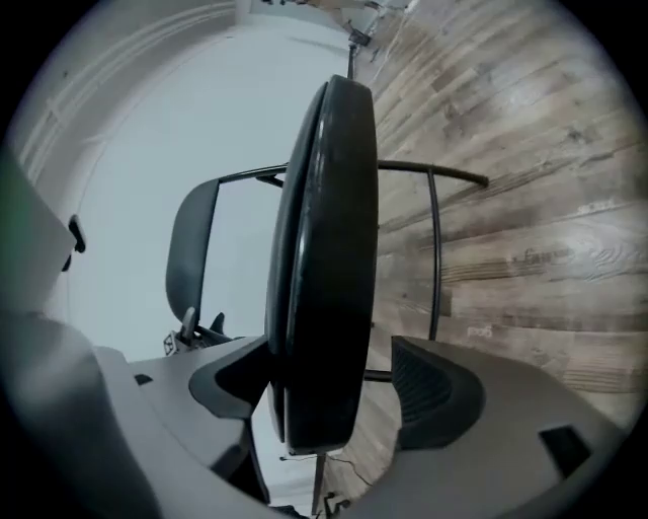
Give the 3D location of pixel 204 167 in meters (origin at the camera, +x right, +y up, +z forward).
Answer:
(-0.688, 0.512, 0.650)

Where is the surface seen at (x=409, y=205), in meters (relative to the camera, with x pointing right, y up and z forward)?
(0.292, 0.186, 0.480)

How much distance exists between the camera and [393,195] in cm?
55.9

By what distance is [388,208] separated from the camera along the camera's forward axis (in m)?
0.58

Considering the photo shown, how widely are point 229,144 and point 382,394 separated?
150.3cm

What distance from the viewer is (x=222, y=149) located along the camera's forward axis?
2.253 feet

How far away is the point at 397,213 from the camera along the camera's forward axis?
53.3 centimetres

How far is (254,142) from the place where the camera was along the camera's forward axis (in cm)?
75.1

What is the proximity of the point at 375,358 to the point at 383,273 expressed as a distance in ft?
1.13

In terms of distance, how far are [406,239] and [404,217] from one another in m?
0.08

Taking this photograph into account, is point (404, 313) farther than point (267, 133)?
No

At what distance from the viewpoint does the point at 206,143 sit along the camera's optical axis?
655 millimetres

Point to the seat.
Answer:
(325, 233)

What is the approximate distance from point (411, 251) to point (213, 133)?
1276 millimetres

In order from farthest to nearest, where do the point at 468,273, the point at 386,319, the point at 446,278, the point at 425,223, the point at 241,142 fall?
the point at 241,142, the point at 386,319, the point at 425,223, the point at 446,278, the point at 468,273

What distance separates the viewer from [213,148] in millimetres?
669

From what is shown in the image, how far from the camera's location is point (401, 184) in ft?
1.70

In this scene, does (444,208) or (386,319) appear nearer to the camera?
(444,208)
